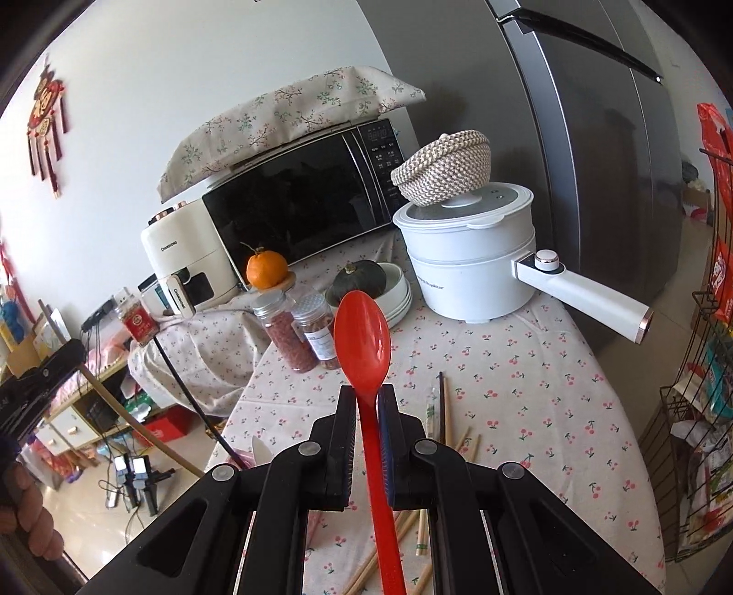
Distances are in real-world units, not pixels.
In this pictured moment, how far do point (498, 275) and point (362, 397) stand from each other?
32.3 cm

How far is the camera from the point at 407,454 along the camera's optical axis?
0.076 meters

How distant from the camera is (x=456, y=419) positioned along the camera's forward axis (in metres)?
0.315

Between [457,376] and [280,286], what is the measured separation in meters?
0.352

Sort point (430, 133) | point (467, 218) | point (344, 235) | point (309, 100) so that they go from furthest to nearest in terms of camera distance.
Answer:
point (430, 133)
point (344, 235)
point (309, 100)
point (467, 218)

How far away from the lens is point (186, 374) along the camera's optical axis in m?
0.660

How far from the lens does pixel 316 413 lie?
1.305 ft

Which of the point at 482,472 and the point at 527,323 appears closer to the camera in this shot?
the point at 482,472

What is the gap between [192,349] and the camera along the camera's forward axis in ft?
2.105

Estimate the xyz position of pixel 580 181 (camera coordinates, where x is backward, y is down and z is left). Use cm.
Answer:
(-32.8, -23.6, -35.4)

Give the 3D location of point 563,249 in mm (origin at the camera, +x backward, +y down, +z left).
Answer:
(-438, -141, -376)

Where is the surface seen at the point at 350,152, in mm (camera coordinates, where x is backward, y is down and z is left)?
(-511, -353, 38)

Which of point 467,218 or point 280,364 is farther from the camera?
point 280,364

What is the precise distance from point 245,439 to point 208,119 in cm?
93.7

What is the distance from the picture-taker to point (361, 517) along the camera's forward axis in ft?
0.814

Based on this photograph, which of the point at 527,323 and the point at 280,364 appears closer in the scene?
the point at 527,323

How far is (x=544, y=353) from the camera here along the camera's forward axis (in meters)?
0.336

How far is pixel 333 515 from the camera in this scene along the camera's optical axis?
25.7 centimetres

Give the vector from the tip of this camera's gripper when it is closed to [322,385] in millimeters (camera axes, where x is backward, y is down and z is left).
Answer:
(-313, 66, 76)

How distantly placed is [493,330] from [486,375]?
0.093 meters

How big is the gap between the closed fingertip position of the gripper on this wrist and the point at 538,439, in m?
0.237

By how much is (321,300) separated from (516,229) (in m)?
0.302

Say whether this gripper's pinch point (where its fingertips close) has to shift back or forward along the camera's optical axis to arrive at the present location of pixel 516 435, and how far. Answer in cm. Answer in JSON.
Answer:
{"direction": "forward", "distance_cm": 13.5}

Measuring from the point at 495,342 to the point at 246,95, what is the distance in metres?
0.981

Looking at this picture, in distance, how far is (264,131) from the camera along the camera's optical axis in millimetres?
438

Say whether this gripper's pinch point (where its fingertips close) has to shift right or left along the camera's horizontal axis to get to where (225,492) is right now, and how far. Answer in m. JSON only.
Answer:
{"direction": "left", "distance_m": 0.037}

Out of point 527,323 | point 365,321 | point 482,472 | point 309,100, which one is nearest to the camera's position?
point 482,472
